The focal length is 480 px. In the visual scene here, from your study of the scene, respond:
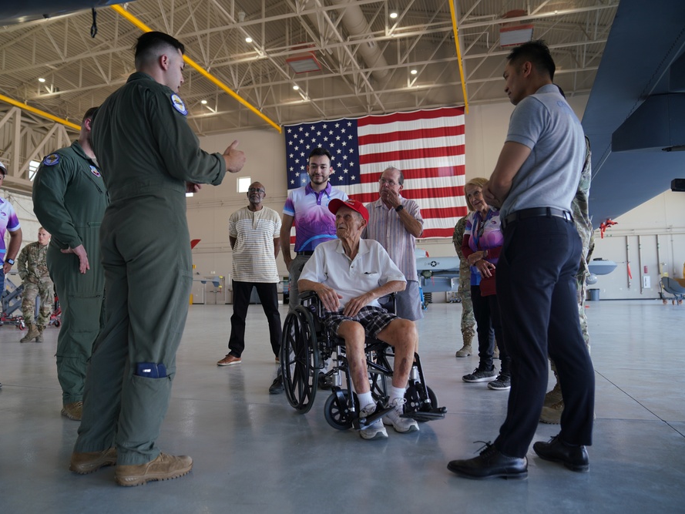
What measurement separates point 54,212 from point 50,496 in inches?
52.6

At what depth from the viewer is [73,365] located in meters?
2.42

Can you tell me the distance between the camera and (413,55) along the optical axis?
54.1ft

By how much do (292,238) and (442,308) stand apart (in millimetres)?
7142

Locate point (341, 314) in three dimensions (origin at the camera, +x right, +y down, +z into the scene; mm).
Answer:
(-5, 286, 2375)

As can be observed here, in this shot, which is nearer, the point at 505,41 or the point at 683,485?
the point at 683,485

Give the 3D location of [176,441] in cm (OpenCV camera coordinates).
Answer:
(-70, 78, 202)

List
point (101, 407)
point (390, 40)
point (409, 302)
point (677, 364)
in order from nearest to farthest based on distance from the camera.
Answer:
point (101, 407), point (409, 302), point (677, 364), point (390, 40)

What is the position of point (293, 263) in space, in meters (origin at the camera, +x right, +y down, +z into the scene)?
(-0.35, 0.05, 3.40)

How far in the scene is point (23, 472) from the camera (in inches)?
64.7

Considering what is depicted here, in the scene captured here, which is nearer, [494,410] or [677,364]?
[494,410]

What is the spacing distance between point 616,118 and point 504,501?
3.89 metres

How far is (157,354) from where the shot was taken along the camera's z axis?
5.28ft

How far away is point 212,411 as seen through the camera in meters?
2.51

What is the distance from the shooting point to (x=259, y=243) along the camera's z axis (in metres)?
4.20

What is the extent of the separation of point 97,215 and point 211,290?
1735 centimetres

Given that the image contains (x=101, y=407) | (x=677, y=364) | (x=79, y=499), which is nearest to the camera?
(x=79, y=499)

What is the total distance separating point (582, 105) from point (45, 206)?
17.5 meters

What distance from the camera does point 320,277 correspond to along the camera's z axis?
2510mm

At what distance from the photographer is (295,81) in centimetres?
1502

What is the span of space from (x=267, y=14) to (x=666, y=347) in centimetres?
1342

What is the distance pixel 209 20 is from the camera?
12913 millimetres

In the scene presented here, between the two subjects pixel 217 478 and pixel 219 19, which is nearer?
pixel 217 478
